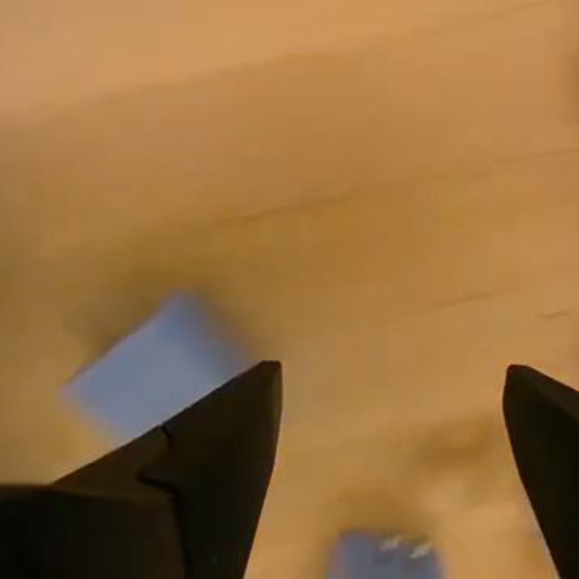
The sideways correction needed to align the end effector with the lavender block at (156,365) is 0.069m to the left.
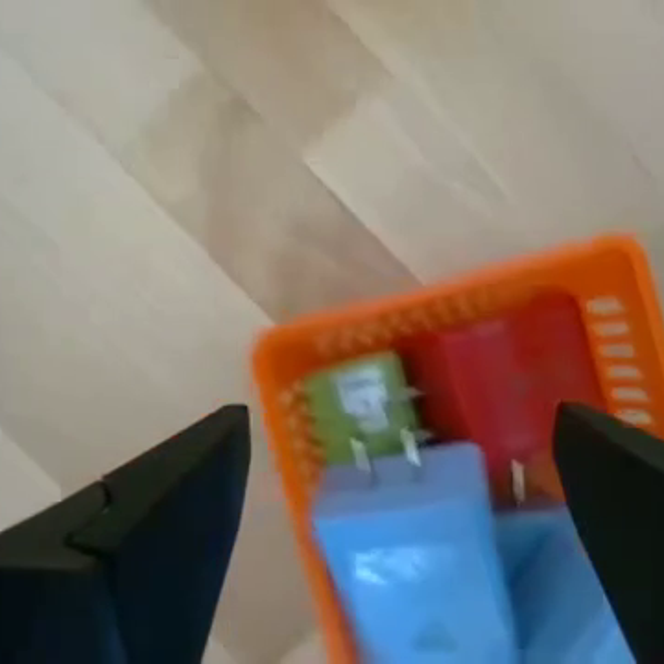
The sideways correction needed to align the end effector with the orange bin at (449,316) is 0.018m to the right.
